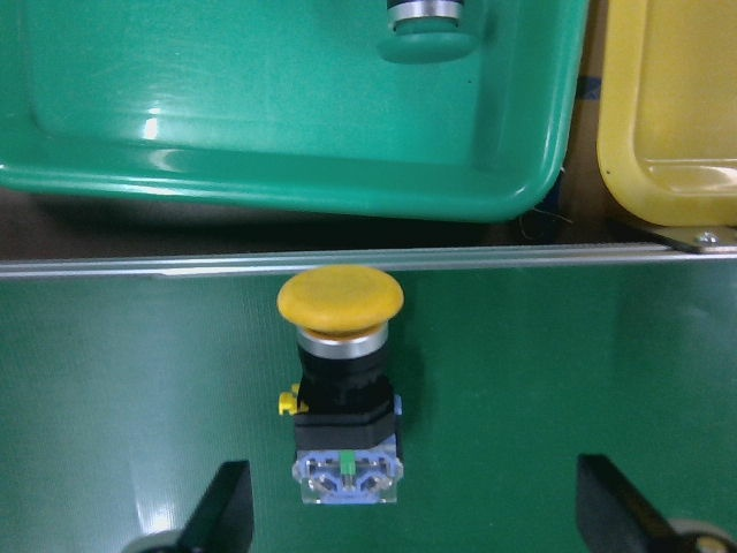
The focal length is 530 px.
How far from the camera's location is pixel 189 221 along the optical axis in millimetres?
251

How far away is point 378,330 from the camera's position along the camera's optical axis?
6.50 inches

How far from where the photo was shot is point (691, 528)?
209 mm

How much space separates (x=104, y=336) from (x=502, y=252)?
150 millimetres

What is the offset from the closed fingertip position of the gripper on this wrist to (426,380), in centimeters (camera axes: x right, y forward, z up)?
(0.8, 3.8, 2.0)

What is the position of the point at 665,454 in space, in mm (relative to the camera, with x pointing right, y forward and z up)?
(111, 203, -70)

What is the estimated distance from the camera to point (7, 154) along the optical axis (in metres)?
0.223

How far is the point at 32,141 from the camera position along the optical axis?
0.232 metres

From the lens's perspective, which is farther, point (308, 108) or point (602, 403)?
point (308, 108)

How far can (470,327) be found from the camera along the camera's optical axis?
0.192 metres

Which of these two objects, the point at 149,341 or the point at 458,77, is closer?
the point at 149,341

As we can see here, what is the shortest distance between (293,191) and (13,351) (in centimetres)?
12.1

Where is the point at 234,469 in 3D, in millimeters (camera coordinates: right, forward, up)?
(-36, 137, -51)

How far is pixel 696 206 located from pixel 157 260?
0.705 feet

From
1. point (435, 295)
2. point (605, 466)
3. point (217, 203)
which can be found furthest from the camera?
point (217, 203)

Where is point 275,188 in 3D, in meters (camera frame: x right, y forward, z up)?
(-0.041, 0.222, 0.035)

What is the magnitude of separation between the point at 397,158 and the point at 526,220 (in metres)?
0.067

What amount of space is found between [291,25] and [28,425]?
7.57 inches

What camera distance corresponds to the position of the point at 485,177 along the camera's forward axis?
23.0cm

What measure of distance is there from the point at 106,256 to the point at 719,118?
0.288 metres

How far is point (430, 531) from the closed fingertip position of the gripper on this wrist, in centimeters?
7.0

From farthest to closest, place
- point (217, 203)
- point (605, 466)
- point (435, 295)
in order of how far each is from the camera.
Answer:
point (217, 203) > point (435, 295) > point (605, 466)

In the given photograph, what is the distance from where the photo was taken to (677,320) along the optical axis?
19.0cm

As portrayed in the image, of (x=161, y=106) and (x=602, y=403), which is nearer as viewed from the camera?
(x=602, y=403)

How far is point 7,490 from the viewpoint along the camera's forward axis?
0.211 metres

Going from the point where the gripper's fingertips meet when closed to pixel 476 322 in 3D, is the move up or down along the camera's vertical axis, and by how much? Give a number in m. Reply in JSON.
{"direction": "up", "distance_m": 0.043}

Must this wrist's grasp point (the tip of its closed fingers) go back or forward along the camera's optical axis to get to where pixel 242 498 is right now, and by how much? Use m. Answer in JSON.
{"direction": "back", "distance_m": 0.024}
